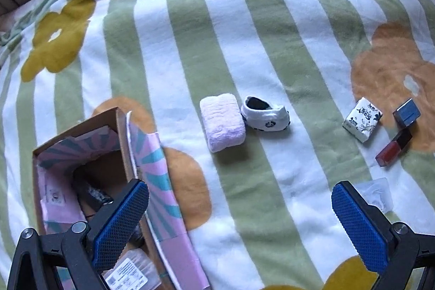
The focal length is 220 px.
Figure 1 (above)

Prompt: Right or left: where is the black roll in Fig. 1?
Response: left

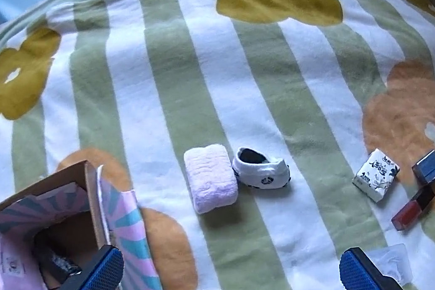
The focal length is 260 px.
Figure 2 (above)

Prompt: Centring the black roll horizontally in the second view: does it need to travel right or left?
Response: right

